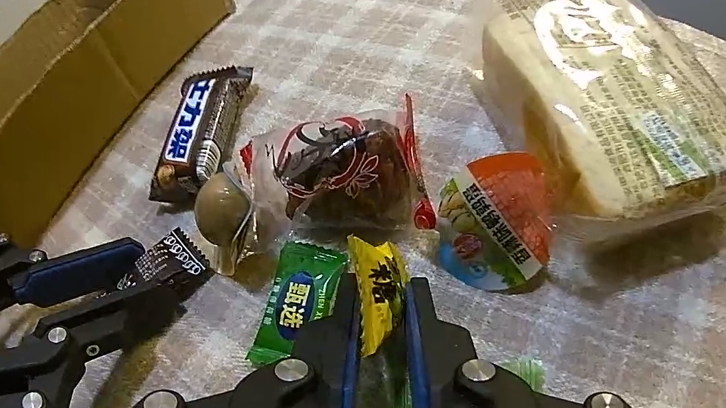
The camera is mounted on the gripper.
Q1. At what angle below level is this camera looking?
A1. 56 degrees.

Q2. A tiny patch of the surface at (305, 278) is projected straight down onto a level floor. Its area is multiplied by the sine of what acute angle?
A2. 85 degrees.

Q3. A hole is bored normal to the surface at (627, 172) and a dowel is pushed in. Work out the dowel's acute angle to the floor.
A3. 85 degrees.

